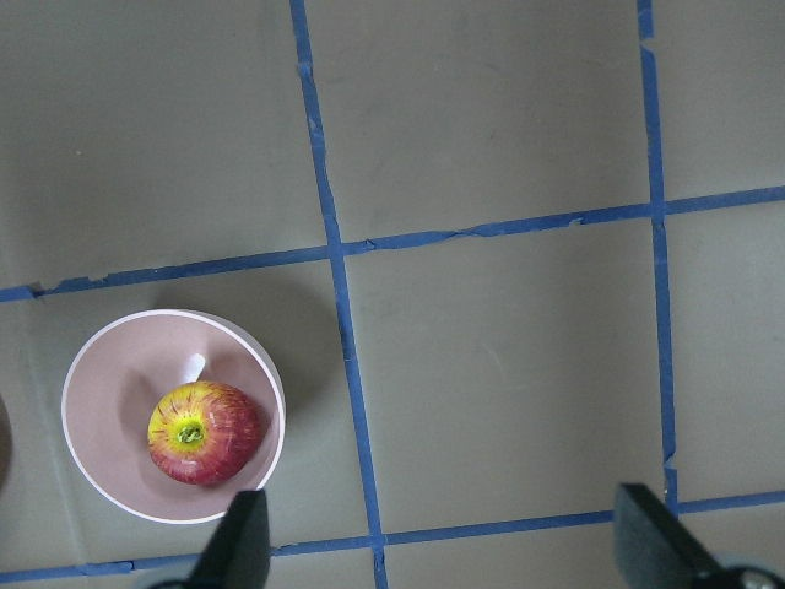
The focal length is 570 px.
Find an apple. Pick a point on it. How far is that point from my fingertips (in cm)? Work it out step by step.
Where the fingertips would meet: pixel (438, 504), depth ≈ 16.0 cm
Apple: pixel (205, 428), depth ≈ 38.1 cm
Ahead = object depth - fingertip depth = 38.1 - 16.0 = 22.1 cm
Right of the fingertips ≈ -14.1 cm
Down from the fingertips ≈ 3.3 cm
Total distance = √(ahead² + right² + down²) = √(22.1² + (-14.1)² + 3.3²) = 26.4 cm
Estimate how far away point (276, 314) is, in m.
0.432
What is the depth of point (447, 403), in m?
0.441
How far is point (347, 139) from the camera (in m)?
0.408
